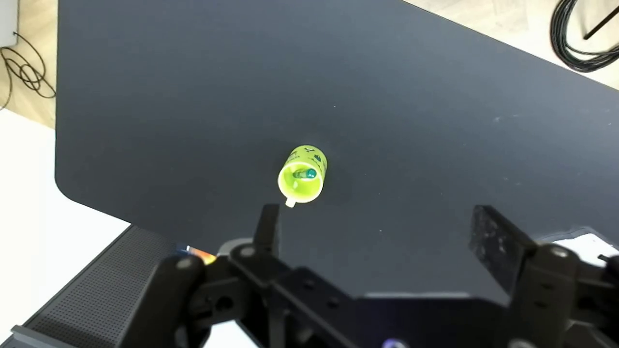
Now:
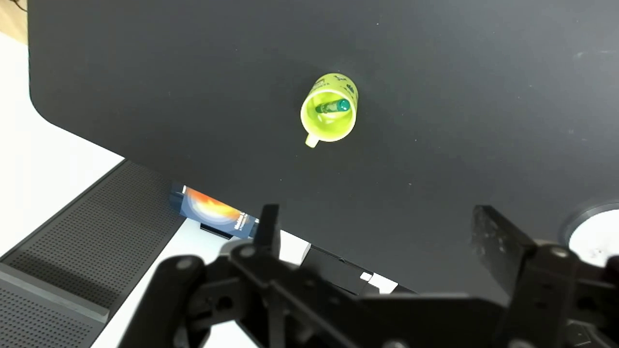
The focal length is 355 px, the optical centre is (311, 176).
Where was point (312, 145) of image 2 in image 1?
[291, 205]
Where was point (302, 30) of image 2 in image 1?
[276, 114]
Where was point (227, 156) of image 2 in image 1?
[222, 218]
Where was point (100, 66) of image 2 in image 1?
[114, 152]
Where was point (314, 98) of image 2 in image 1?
[290, 167]
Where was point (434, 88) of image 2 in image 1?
[388, 151]
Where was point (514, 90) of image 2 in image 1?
[452, 149]
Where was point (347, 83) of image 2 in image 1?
[315, 153]
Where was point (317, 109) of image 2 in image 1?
[294, 175]
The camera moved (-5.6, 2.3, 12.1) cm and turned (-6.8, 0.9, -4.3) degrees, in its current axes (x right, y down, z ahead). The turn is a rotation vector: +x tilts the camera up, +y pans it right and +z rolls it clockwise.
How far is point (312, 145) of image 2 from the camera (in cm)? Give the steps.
Match in image 1: (291, 205)
Lens distortion: small
Without the rotation = (291, 205) rotated by (6.8, -0.9, 4.3) degrees = (285, 161)
Disparity in x = 285 - 312 = -27 px
Pixels from centre = 285 - 311 = -26 px
Depth = (focal length * move right - pixels from centre * move ahead) / disparity = (355 * (-5.6) - (-26) * 12.1) / (-27) = (-1988 - (-314.6)) / (-27) = -1673.4 / (-27) = 62.0 cm
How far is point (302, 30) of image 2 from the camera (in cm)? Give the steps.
Match in image 1: (276, 114)
Lens distortion: small
Without the rotation = (276, 114) rotated by (6.8, -0.9, 4.3) degrees = (276, 67)
Disparity in y = 67 - 30 = 37 px
Pixels from centre = 67 - 176 = -109 px
Depth = (focal length * move down - pixels from centre * move ahead) / disparity = (355 * 2.3 - (-109) * 12.1) / 37 = (816.5 - (-1318.9)) / 37 = 2135.4 / 37 = 57.7 cm
